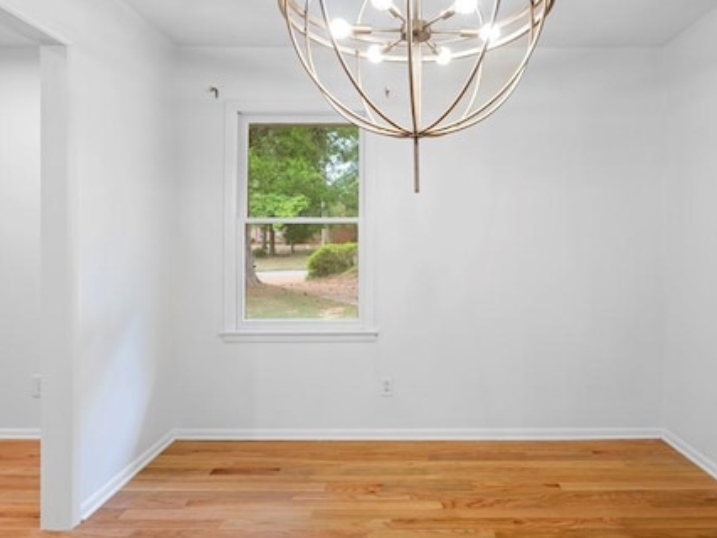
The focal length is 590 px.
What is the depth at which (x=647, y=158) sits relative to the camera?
3654 millimetres

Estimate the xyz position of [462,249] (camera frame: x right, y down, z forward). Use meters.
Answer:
(0.68, -0.13, 3.81)

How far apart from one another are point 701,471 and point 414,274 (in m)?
2.00

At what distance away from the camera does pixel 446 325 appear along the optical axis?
12.6ft

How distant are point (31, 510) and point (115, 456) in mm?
399

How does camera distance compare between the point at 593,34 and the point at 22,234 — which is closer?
the point at 593,34

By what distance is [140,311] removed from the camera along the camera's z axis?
11.6 ft

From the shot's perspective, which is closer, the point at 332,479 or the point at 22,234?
the point at 332,479

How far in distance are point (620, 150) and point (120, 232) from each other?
3021mm

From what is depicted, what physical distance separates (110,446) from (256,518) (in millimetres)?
897

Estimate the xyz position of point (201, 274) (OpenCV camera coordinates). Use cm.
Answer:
(-100, 3, 398)

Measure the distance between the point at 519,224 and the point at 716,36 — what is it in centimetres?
154

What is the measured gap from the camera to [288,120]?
3.93 meters

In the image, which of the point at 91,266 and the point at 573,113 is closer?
the point at 91,266

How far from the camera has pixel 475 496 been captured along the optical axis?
2.98m

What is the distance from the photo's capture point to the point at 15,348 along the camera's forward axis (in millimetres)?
4181

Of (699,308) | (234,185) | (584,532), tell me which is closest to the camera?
(584,532)

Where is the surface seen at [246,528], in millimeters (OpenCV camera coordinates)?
(-482, 1146, 2772)

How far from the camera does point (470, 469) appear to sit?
333cm

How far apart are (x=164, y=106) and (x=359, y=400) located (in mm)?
2224

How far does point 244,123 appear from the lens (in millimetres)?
3976

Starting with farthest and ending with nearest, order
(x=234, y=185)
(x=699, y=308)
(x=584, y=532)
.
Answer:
(x=234, y=185)
(x=699, y=308)
(x=584, y=532)

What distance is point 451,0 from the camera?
3.00 meters
